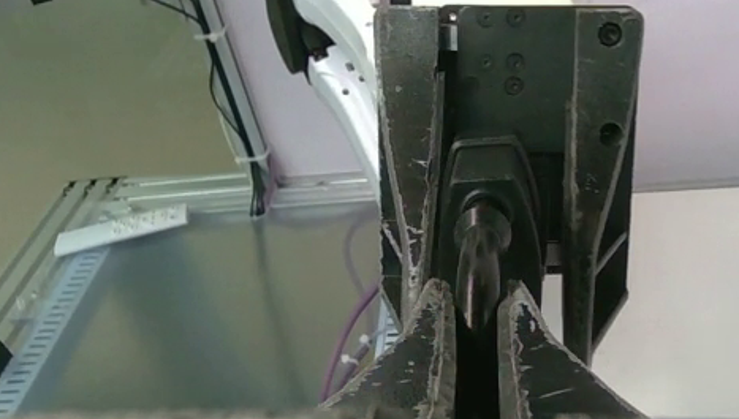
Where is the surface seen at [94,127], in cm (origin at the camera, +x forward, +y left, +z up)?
(127.5, 47.1, 14.3)

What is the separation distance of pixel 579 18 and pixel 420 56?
51 millimetres

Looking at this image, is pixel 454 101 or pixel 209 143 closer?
pixel 454 101

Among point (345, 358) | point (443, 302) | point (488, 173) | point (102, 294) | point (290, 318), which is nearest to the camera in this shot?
point (443, 302)

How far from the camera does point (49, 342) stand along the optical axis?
2.481ft

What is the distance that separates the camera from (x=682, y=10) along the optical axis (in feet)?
2.265

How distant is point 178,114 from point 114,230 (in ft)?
0.907

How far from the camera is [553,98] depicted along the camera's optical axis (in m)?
0.211

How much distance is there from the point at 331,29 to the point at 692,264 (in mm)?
433

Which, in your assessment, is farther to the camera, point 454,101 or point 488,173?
point 454,101

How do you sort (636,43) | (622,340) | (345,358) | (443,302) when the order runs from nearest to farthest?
(443,302) < (636,43) < (622,340) < (345,358)

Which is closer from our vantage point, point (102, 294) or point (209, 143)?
point (102, 294)

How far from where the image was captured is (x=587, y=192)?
198 mm

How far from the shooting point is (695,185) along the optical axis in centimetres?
81.2

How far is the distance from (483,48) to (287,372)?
50.3cm

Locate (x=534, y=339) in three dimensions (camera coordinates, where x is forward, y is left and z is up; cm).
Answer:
(10.3, -2.6, -2.0)

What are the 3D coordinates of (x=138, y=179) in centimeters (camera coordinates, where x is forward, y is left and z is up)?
(96.9, 30.2, 4.0)

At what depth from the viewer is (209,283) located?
778 mm

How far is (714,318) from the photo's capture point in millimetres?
602

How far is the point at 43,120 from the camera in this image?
1.342 meters

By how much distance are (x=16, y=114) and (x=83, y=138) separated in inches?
6.76

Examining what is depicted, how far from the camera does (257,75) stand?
806 mm

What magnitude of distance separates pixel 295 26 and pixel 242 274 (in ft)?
1.049
